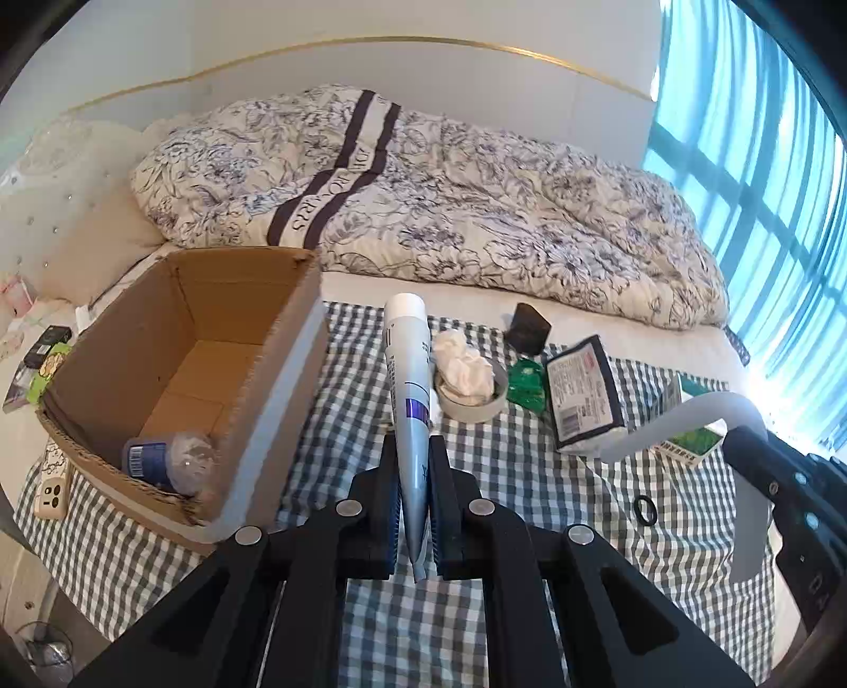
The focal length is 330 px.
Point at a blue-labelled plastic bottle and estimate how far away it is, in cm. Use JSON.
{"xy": [170, 461], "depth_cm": 21.7}
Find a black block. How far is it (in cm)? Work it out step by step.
Location: (527, 328)
Edge pixels: (517, 353), (538, 311)
Span in the image = √((538 - 517)² + (353 - 311)²) = 47 px
Physical span ≈ 6.6 cm
Depth = focal length × physical span / span in the image = 330 × 6.6 / 47 = 46.3 cm
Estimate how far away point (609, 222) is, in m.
0.571
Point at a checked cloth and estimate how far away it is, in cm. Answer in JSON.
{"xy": [325, 481], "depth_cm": 28.0}
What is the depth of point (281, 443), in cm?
24.0
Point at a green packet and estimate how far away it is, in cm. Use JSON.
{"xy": [527, 384], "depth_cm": 37.3}
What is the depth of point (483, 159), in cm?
69.9
